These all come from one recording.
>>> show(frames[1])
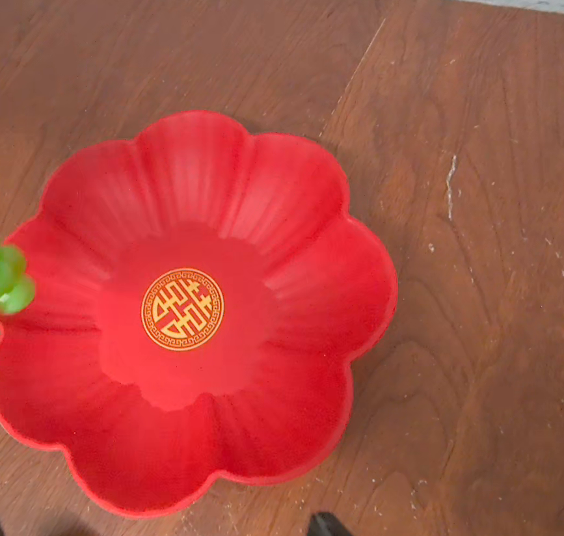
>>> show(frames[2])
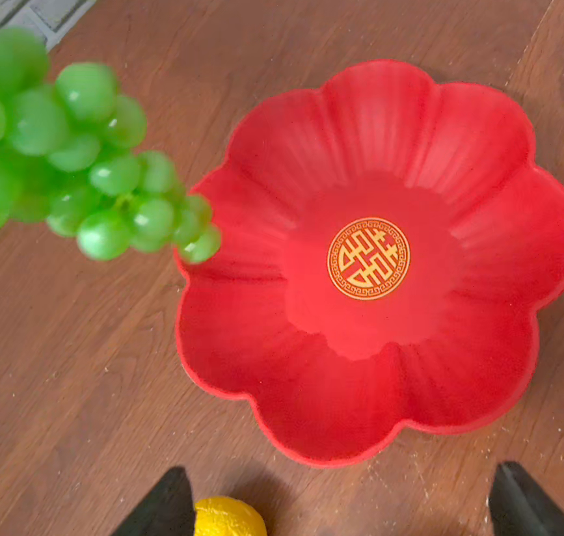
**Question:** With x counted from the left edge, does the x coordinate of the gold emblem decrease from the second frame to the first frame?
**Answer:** yes

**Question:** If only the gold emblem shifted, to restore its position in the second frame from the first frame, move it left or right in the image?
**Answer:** right

